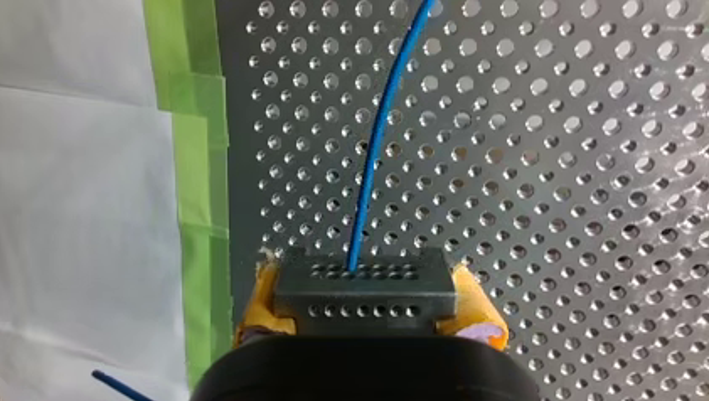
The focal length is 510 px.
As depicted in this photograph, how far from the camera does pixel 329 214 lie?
342 millimetres

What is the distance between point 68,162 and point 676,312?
17.10 inches

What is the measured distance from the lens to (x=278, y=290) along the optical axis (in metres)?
0.12

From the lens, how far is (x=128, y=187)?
0.38 metres

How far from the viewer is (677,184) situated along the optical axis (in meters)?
0.28

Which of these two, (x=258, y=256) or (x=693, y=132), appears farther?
(x=258, y=256)

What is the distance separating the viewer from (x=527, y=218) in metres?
0.31

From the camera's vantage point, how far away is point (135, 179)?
378 mm

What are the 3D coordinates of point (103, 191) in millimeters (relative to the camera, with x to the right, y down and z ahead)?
(-193, -7, 392)

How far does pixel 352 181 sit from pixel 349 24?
0.10 m

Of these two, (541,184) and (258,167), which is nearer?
(541,184)

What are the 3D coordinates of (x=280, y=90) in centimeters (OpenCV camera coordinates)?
(-4.7, -6.9, 32.2)

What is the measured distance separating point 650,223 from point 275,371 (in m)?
0.27

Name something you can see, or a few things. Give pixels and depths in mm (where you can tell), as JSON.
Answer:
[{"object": "cable", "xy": [379, 140]}, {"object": "dark grey connector block", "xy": [364, 278], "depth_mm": 129}]

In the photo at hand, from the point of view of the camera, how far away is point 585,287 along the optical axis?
12.48 inches

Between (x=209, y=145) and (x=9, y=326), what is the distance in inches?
13.11

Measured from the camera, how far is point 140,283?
1.355ft

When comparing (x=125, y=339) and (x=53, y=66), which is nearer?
(x=53, y=66)
